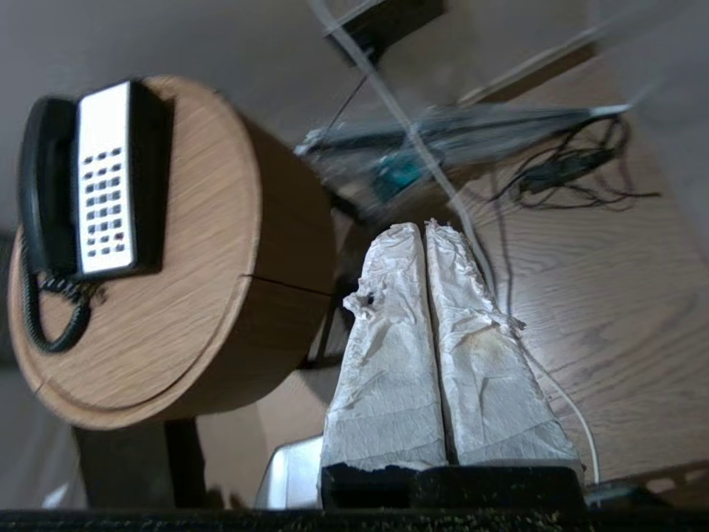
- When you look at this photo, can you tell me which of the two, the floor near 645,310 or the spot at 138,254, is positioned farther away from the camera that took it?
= floor near 645,310
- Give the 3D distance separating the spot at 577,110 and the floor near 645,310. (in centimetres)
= 37.8
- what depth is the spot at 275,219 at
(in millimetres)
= 480
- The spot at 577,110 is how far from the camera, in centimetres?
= 84.9
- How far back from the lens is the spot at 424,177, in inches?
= 35.4
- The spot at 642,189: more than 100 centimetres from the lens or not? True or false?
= false
